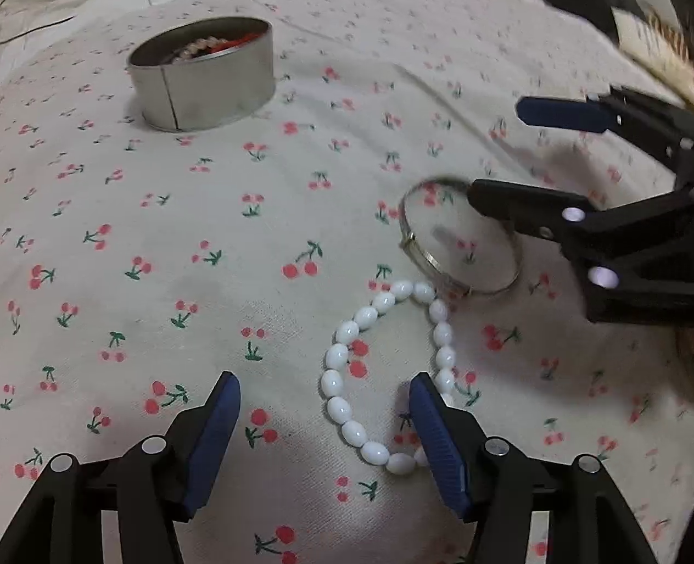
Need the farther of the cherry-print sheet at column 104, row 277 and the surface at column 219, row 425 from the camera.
The cherry-print sheet at column 104, row 277.
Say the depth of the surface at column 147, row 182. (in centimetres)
14.7 centimetres.
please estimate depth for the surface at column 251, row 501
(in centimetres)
9.4 centimetres.
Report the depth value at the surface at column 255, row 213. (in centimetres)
14.4 centimetres.
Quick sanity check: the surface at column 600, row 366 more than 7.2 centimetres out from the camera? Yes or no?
Yes.
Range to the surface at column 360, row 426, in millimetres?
111 millimetres.
